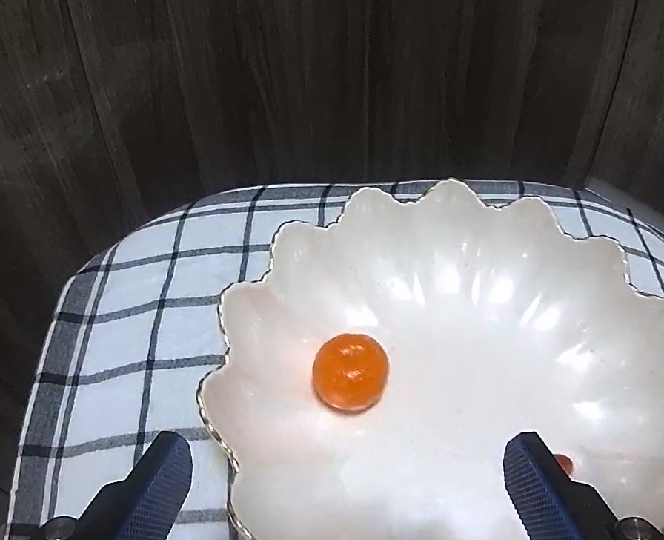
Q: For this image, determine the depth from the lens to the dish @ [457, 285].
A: 316 mm
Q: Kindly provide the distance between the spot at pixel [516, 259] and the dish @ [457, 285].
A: 47 mm
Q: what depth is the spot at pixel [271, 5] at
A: 509 mm
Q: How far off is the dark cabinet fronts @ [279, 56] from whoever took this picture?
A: 566 mm
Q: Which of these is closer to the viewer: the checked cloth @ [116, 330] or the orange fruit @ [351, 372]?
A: The orange fruit
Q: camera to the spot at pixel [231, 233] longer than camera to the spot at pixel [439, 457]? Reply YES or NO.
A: YES
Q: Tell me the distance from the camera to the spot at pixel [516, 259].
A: 306 mm
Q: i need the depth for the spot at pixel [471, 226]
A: 312 mm
